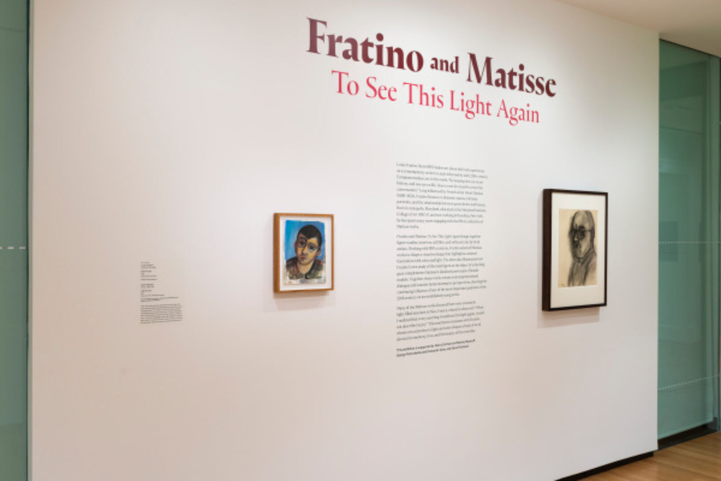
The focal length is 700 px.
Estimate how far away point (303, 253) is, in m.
3.25
